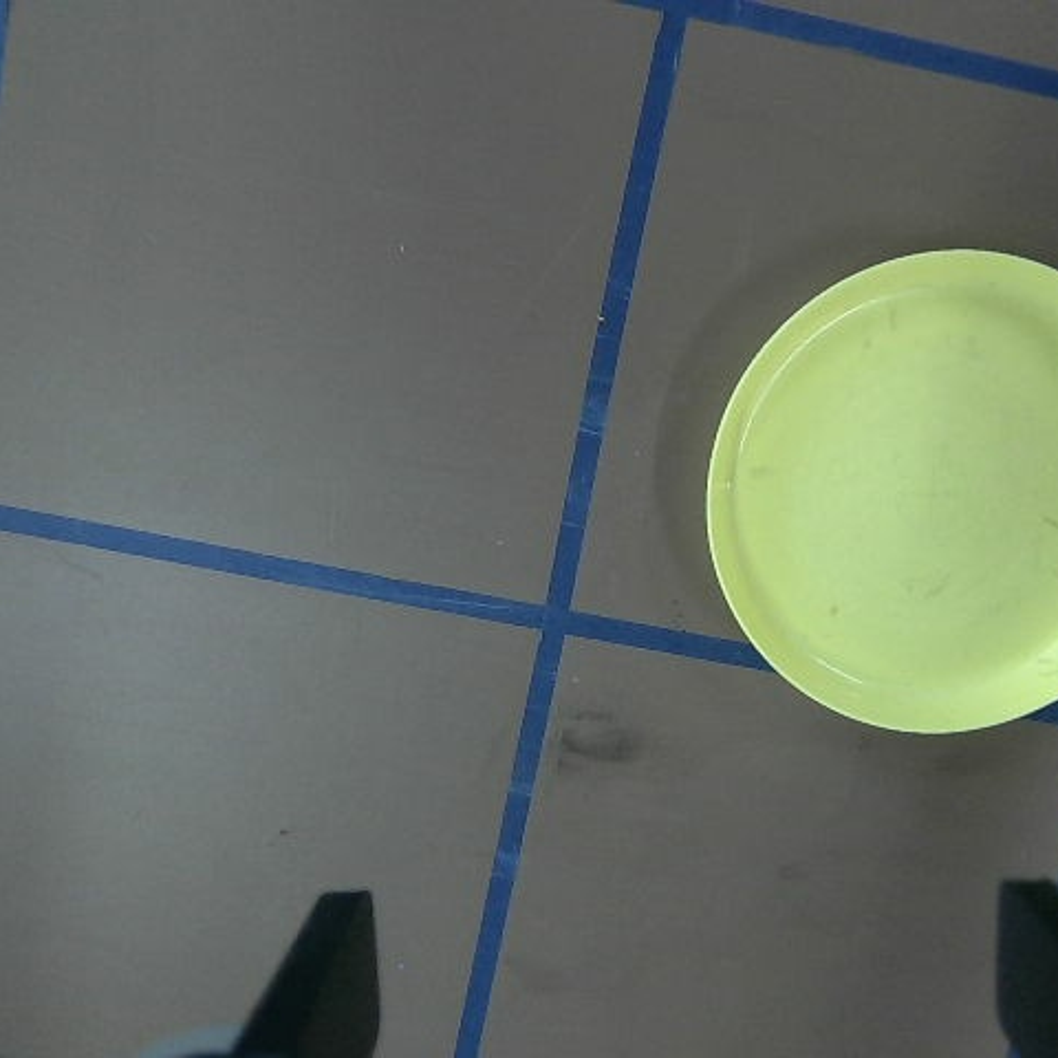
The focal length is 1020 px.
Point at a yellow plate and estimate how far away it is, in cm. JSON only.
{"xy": [946, 494], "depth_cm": 40.3}
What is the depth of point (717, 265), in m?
0.389
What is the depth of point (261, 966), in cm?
43.1
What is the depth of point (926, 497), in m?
0.403
